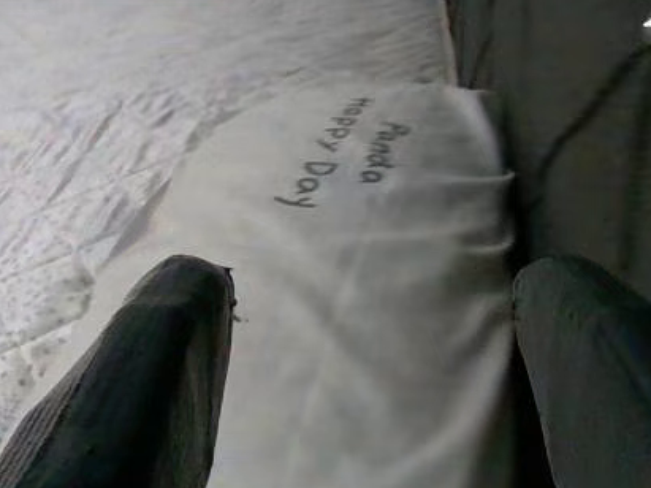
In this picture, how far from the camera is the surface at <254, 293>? Roughly 37.8 centimetres from the viewpoint.
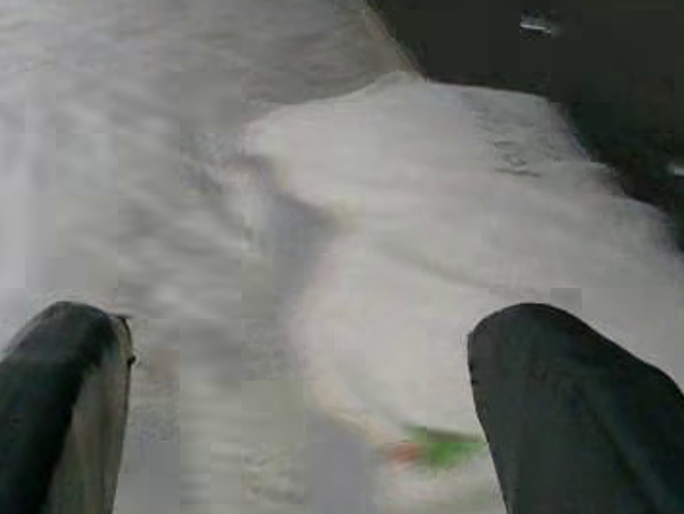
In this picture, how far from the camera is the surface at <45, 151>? Roughly 84.2 centimetres from the viewpoint.
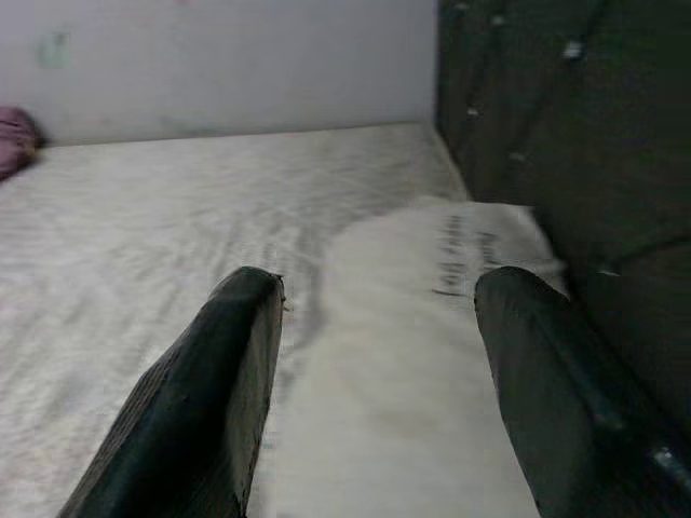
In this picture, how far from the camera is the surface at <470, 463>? Roughly 31.2 centimetres from the viewpoint.
